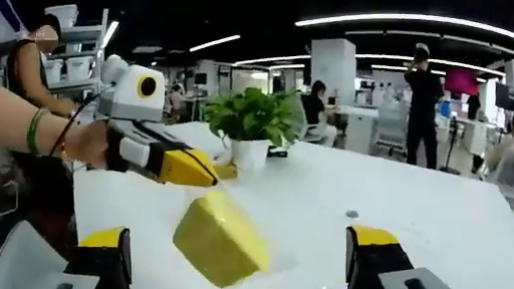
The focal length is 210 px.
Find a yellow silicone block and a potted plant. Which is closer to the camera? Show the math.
Yellow silicone block: pixel (218, 237), depth ≈ 16.6 cm
Potted plant: pixel (258, 120), depth ≈ 73.8 cm
Depths: 16.6 < 73.8
Closer to the camera: yellow silicone block
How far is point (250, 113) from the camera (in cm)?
71.6
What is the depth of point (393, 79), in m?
4.600
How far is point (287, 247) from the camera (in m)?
0.401
